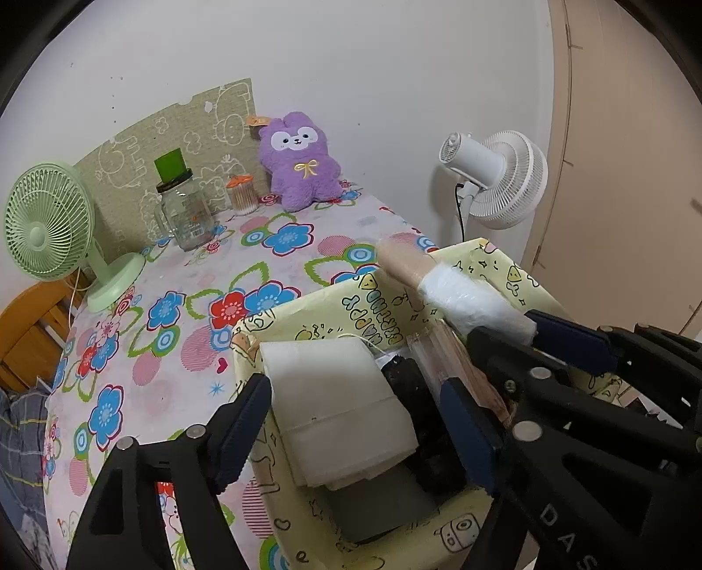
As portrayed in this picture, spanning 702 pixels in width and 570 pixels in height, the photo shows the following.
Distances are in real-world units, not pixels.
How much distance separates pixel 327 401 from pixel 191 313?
26.9cm

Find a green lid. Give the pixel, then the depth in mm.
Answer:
[171,166], 329 mm

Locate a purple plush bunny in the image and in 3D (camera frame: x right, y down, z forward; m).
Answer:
(301,162), at (-0.095, -0.259, 0.432)

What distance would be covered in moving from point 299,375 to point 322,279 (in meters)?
0.20

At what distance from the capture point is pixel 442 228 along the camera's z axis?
2.847 feet

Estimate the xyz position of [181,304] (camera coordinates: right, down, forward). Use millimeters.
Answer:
(-245, -3, 328)

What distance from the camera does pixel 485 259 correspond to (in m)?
0.19

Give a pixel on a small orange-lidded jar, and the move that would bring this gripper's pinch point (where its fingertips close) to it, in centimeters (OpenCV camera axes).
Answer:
[241, 192], offset (-21.8, -25.7, 33.0)

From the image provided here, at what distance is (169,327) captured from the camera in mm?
299

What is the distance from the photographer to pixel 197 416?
0.697ft

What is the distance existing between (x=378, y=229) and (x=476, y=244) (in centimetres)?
22.5

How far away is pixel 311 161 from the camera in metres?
0.44

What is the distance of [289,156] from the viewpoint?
42.7 cm

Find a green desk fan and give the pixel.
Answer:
(48, 219)

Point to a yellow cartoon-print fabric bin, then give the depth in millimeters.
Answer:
(351,303), 171 millimeters

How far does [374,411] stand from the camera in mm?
139

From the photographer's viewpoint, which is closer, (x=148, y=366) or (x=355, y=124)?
(x=148, y=366)

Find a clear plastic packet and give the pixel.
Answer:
(432, 355)

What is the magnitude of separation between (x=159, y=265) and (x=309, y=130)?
1.286 ft

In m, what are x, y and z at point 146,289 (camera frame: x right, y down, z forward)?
(-0.363, -0.030, 0.370)

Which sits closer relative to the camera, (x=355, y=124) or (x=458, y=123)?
(x=355, y=124)

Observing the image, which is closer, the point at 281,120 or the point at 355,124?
the point at 281,120

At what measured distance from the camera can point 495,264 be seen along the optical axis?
18.2 cm
